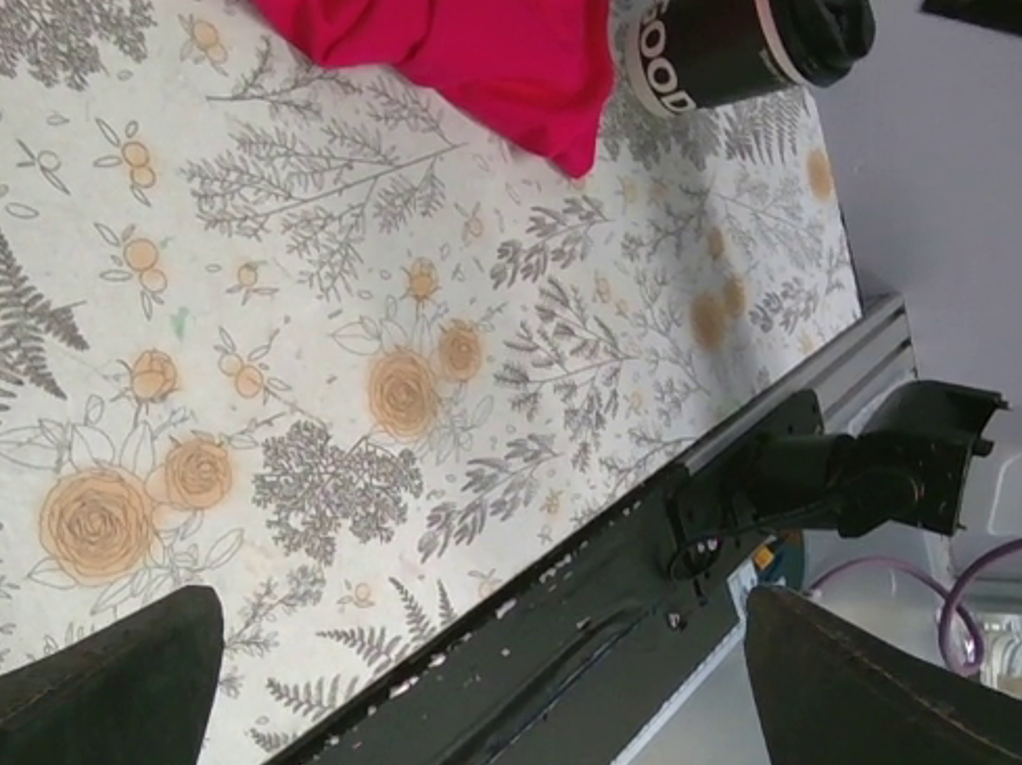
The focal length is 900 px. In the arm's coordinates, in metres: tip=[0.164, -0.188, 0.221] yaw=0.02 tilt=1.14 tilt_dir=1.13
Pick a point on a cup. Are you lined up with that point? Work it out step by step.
Cup: at (751, 32)
Going straight down, the gripper lands at: (47, 567)
Gap right in the image ≈ 0.306 m
Gap up in the image ≈ 0.278 m
Image right, in the arm's axes = (cos(yaw), sin(yaw)) = (cos(0.02), sin(0.02)) = (1.000, 0.020)
Image up, in the arm's axes = (-sin(yaw), cos(yaw)) = (-0.020, 1.000)
Move = gap right · image right + gap up · image up = 0.306 · (1.000, 0.020) + 0.278 · (-0.020, 1.000) = (0.300, 0.284) m
Goal = tip + move = (0.164, -0.188) + (0.300, 0.284) = (0.464, 0.096) m
Distance to move = √(0.300² + 0.284²) = 0.413 m
Lined up (within 0.02 m)? 0.413 ≥ 0.02, so no
